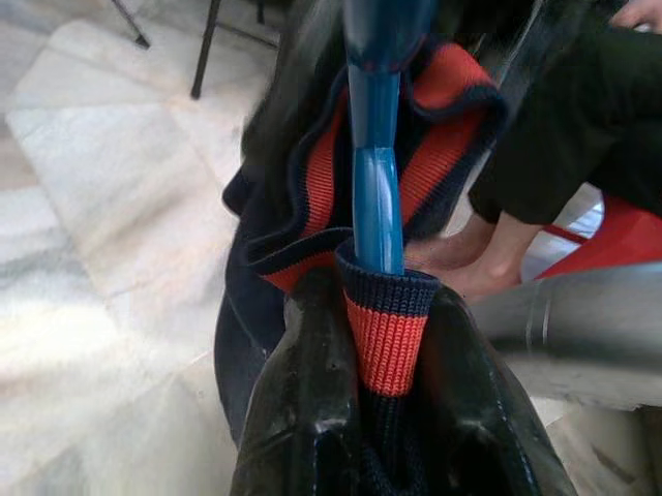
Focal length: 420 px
Check the photo: how much farther is the surface at (x=144, y=129) than the surface at (x=503, y=245)? Round it.
Roughly 21 centimetres.

Estimate how far the surface at (x=448, y=189) lies from the surface at (x=131, y=96) in the physical scene. Round it.
Roughly 115 centimetres.

For the surface at (x=448, y=189) and the surface at (x=131, y=96), whose distance to the camera is larger?
The surface at (x=131, y=96).

